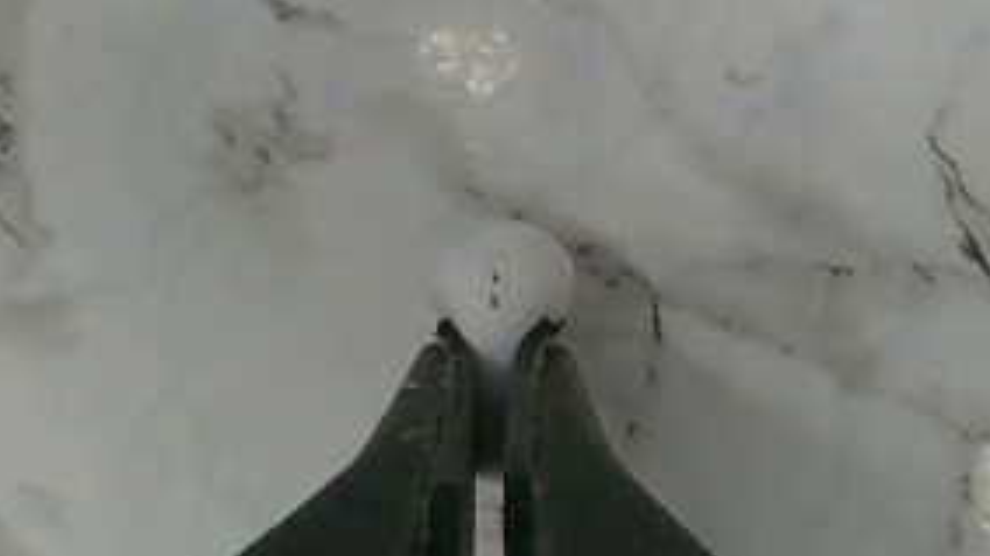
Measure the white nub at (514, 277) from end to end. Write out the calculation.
True span ≈ 1.6 cm
Opposite edges: (456, 325), (559, 241)
Apparent span = √((559 - 456)² + (325 - 241)²) = 133 px
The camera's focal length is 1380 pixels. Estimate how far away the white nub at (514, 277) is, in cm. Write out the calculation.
Depth = focal length · true span / apparent span = 1380 · 1.6 / 133 = 16.6 cm
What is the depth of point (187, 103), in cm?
17.6
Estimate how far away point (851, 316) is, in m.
0.16
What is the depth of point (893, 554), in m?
0.17
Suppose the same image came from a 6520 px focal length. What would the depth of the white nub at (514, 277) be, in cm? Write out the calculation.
Depth = focal length · true span / apparent span = 6520 · 1.6 / 133 = 78.4 cm
